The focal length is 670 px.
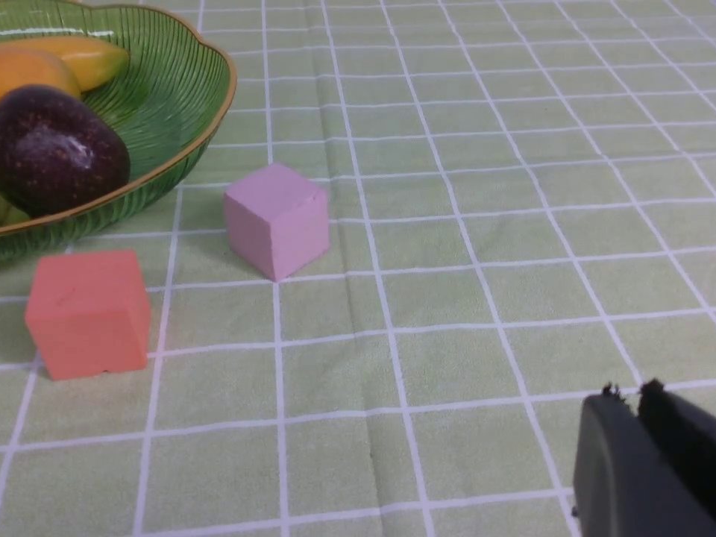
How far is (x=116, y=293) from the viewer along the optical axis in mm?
260

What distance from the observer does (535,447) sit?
25.3 centimetres

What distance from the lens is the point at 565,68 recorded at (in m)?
0.479

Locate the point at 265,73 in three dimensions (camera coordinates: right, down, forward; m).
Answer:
(-0.064, -0.135, 0.473)

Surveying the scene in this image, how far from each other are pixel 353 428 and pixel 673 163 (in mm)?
259

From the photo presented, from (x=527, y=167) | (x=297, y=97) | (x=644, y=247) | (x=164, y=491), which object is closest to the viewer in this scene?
(x=164, y=491)

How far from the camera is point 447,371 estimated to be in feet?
0.914

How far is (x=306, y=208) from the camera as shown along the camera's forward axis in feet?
1.003

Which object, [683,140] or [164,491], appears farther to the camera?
[683,140]

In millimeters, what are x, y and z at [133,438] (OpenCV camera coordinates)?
(-84, 64, 253)

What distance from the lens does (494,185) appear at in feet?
1.234

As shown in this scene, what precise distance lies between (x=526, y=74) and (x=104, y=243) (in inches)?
11.96

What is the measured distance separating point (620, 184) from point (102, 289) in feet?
0.903

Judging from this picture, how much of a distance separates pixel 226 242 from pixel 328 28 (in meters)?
0.256

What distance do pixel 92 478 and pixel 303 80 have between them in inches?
12.13

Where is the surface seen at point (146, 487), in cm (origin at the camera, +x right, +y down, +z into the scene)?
(-7.4, 7.7, 23.9)

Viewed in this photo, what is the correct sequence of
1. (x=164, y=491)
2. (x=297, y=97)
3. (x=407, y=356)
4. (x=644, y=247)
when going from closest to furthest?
(x=164, y=491) → (x=407, y=356) → (x=644, y=247) → (x=297, y=97)

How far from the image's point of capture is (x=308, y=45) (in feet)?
1.654

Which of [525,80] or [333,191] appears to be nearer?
[333,191]

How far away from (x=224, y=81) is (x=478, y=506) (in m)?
0.268

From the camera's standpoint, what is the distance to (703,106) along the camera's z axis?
1.448 feet

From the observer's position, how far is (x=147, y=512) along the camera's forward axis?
23.2cm

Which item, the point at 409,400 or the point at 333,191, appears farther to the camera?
the point at 333,191
